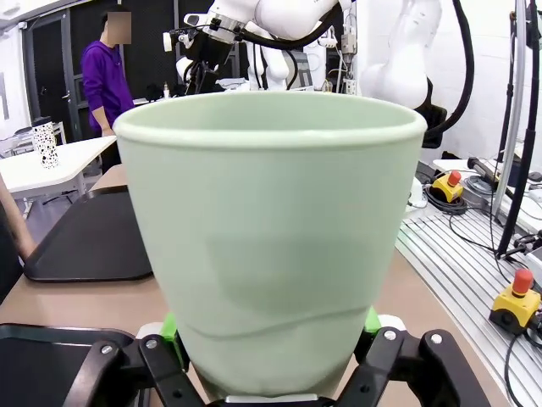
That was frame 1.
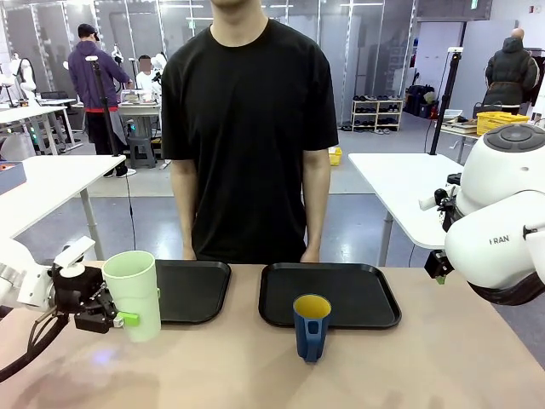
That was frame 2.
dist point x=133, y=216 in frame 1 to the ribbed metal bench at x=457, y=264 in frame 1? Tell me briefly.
Close to 69.7cm.
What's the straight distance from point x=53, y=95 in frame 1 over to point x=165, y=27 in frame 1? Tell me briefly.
Around 199.4cm, point to point.
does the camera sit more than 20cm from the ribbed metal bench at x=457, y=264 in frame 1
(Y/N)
Y
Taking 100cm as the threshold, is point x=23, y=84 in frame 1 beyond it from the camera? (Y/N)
Y
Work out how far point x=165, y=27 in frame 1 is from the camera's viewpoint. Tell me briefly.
It's 354.6cm away.
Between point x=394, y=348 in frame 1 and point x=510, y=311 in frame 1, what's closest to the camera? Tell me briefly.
Point x=394, y=348 in frame 1 is nearer.
